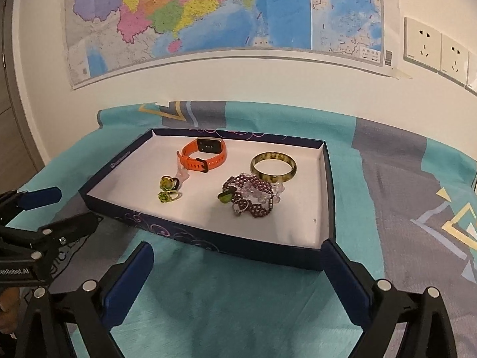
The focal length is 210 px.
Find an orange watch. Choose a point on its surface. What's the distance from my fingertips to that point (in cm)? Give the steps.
Where the fingertips would meet: at (237, 242), depth ≈ 12.9 cm
Orange watch: at (207, 145), depth ≈ 30.8 cm
Ahead = object depth - fingertip depth = 30.8 - 12.9 = 17.9 cm
Right of the fingertips ≈ -4.4 cm
Down from the fingertips ≈ -9.8 cm
Straight-line distance = sqrt(ahead^2 + right^2 + down^2) = sqrt(17.9^2 + (-4.4)^2 + (-9.8)^2) = 20.9 cm
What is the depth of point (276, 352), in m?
0.107
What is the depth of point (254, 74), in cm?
34.8
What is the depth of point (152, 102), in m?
0.460
